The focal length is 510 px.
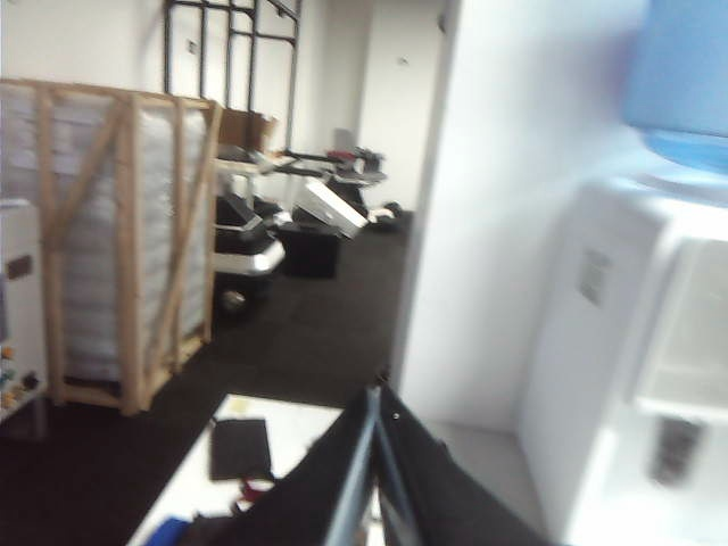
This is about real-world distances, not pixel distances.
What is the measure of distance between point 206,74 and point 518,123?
341.0 centimetres

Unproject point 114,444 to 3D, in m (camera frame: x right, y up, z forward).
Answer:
(-0.875, -0.573, 1.753)

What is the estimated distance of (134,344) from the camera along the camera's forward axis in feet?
6.287

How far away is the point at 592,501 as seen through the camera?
48.9 cm

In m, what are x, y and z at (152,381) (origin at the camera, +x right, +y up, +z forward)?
(-0.881, -0.428, 2.071)

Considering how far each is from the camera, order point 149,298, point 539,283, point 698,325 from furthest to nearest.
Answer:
point 149,298, point 539,283, point 698,325

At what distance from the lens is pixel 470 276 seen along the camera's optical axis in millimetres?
702

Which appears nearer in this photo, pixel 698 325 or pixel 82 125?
pixel 698 325

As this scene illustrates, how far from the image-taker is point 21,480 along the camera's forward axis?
154.4 centimetres

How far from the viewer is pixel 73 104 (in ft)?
5.412

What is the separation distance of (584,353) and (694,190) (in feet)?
0.623

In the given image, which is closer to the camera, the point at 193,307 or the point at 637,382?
the point at 637,382

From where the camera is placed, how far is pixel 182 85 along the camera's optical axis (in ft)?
10.724

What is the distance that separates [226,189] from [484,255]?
2.933 meters

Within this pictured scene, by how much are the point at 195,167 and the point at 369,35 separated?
386.1 cm

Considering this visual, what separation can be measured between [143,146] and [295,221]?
101.45 inches

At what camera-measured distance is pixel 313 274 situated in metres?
3.810

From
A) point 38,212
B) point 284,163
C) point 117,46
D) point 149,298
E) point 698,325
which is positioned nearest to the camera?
point 698,325

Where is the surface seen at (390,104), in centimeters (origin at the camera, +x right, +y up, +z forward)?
(18.5, 184.8, 560.5)

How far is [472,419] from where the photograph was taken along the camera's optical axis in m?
0.777

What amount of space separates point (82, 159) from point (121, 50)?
1149 mm

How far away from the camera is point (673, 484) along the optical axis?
1.555 ft

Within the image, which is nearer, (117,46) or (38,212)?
(38,212)
